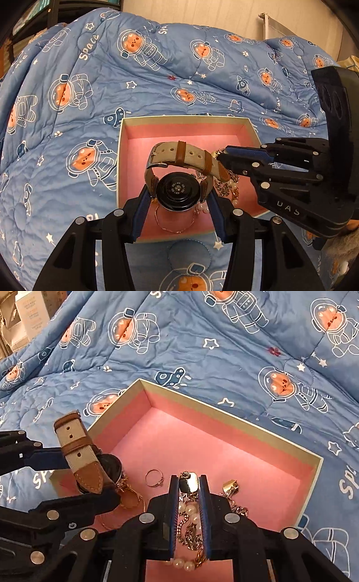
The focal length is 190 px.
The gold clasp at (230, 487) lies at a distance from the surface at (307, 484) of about 0.069 m.
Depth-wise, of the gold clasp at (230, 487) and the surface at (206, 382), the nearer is the gold clasp at (230, 487).
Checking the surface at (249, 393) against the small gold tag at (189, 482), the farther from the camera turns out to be the surface at (249, 393).
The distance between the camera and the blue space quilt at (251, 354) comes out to 0.290 m.
